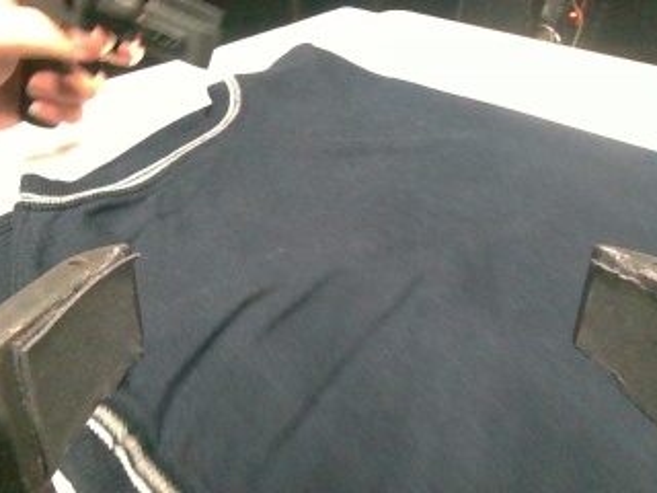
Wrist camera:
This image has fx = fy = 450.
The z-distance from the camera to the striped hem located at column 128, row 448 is 5.9 inches.
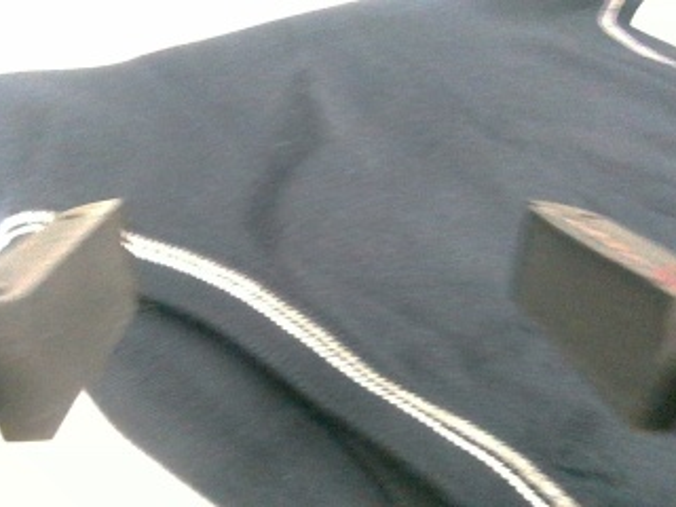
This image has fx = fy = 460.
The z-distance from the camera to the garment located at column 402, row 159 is 9.1 inches.
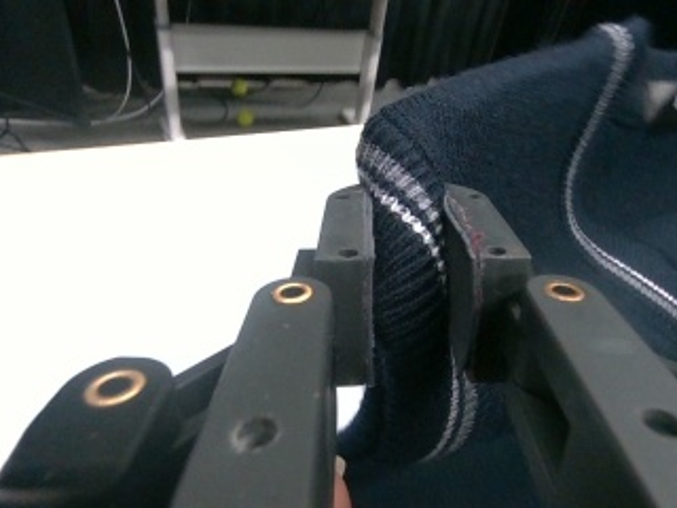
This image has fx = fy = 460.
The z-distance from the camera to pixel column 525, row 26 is 77.0 inches.
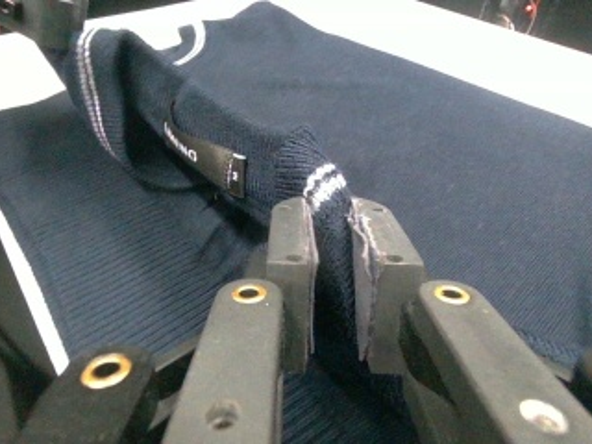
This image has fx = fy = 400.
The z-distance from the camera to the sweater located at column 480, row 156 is 10.3 inches.
